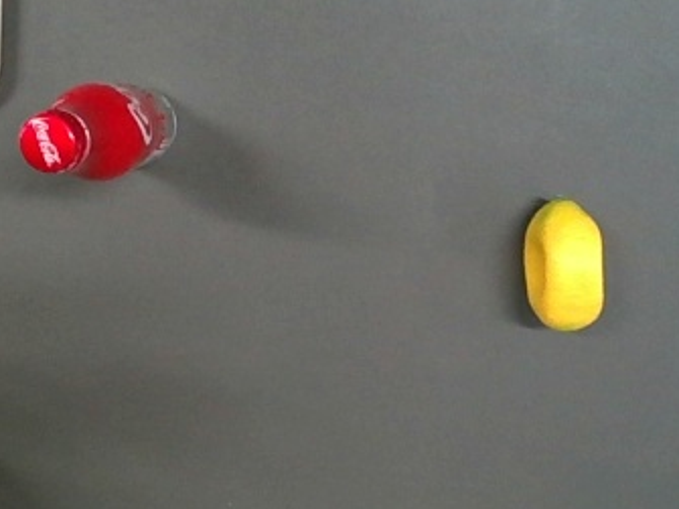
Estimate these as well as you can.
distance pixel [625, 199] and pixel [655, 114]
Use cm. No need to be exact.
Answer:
6 cm.
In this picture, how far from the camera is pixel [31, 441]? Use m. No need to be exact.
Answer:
0.56 m.
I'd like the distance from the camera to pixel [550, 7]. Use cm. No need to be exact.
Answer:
51 cm.
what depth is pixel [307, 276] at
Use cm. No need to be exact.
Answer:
54 cm.
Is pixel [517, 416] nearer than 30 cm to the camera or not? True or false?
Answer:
False.
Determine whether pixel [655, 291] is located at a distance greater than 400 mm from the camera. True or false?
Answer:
True.
